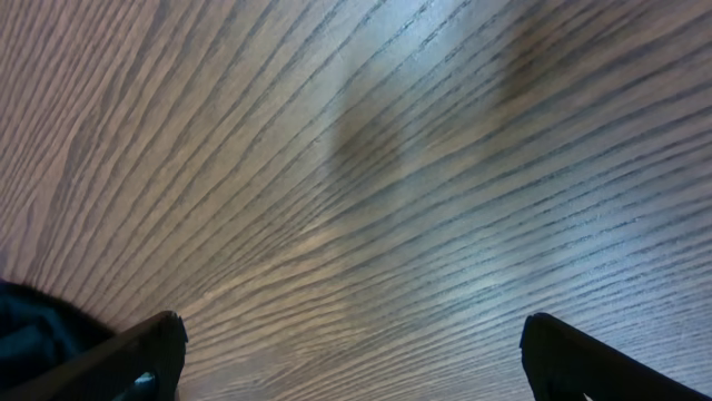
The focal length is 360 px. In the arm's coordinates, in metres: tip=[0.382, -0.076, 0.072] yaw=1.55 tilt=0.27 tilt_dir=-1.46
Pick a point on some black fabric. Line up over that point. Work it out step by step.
Black fabric: at (48, 332)
Where the gripper would land: (400, 200)
Offset right in the picture ≈ -0.284 m
Offset up in the picture ≈ -0.160 m
Picture right, in the arm's axes = (cos(yaw), sin(yaw)) = (cos(1.55), sin(1.55)) = (0.021, 1.000)
Picture up, in the arm's axes = (-sin(yaw), cos(yaw)) = (-1.000, 0.021)
Move = offset right * picture right + offset up * picture up = -0.284 * (0.021, 1.000) + (-0.160) * (-1.000, 0.021) = (0.154, -0.287) m
Goal = tip + move = (0.382, -0.076) + (0.154, -0.287) = (0.536, -0.363) m
Length of the move = sqrt(0.154^2 + (-0.287)^2) = 0.326 m
Lined up already (within 0.02 m)? 0.326 >= 0.02, so no
